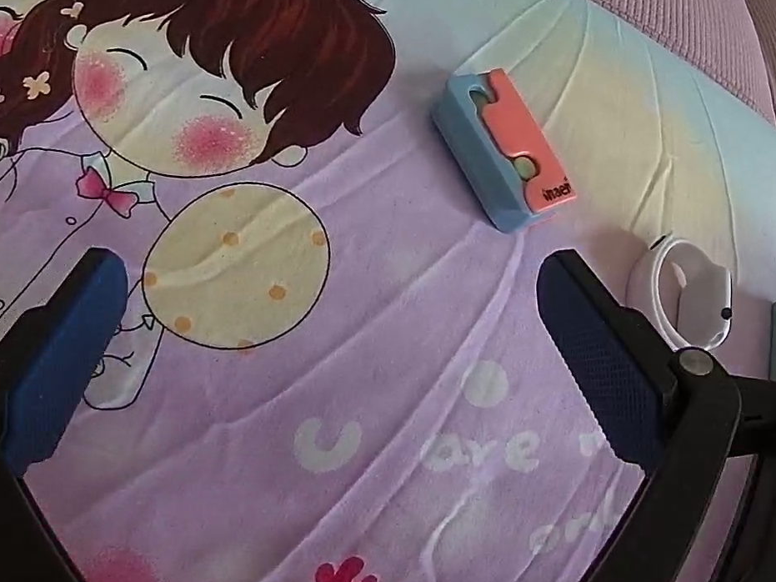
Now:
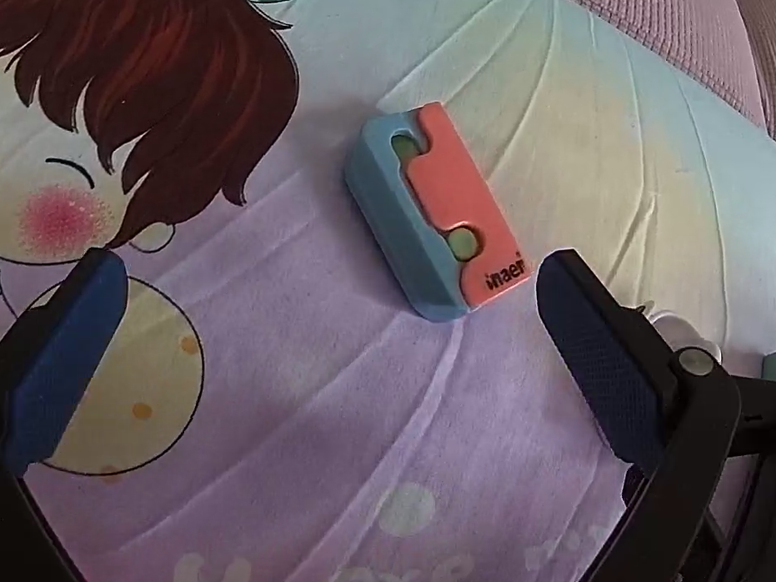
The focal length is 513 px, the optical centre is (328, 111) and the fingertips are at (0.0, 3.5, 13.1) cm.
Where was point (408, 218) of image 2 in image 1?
[484, 146]
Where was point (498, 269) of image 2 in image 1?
[551, 187]
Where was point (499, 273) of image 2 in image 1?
[553, 190]
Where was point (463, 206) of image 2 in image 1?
[524, 141]
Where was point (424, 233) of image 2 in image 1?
[497, 158]
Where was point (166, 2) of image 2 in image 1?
out of view
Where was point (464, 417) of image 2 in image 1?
[528, 308]
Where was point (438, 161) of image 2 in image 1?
[504, 109]
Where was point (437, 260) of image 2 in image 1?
[507, 177]
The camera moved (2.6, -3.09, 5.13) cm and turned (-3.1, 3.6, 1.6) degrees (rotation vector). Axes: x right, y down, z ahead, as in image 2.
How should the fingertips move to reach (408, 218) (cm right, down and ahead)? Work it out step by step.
Match in image 1: (484, 146)
Lens distortion: small
Without the rotation = (484, 146) rotated by (3.1, -3.6, -1.6) degrees = (450, 114)
Parallax in y = 114 - 218 = -104 px
Pixels from centre = 114 - 111 = 3 px
Depth = (focal length · move down - pixels from centre · move ahead) / parallax = (513 · (-3.09) - 3 · 5.13) / (-104) = (-1585.17 - 15.39) / (-104) = -1600.56 / (-104) = 15.4 cm
Right of the camera = (x - centre x) · depth / focal length = (408 - 328) · 15.4 / 513 = 2.4 cm
Down from the camera = (y - centre y) · depth / focal length = (218 - 111) · 15.4 / 513 = 3.2 cm
From the fingertips = (right, down, depth) - fingertips = (2.4, 3.2, 15.4) - (0.0, 3.5, 13.1) = (2.4, -0.3, 2.3) cm
Between the fingers? no
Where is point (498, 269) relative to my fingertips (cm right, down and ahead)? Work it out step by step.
Match in image 1: (551, 187)
Lens distortion: large, but it mostly cancels out here
Without the rotation = (551, 187) rotated by (3.1, -3.6, -1.6) degrees = (514, 152)
Parallax in y = 152 - 269 = -117 px
Pixels from centre = 152 - 111 = 41 px
Depth = (focal length · move down - pixels from centre · move ahead) / parallax = (513 · (-3.09) - 41 · 5.13) / (-117) = (-1585.17 - 210.33) / (-117) = -1795.5 / (-117) = 15.3 cm
Right of the camera ≈ 5.5 cm
Down from the camera ≈ 5.1 cm
From the fingertips = (right, down, depth) - fingertips = (5.5, 5.1, 15.3) - (0.0, 3.5, 13.1) = (5.5, 1.6, 2.2) cm
Between the fingers? no
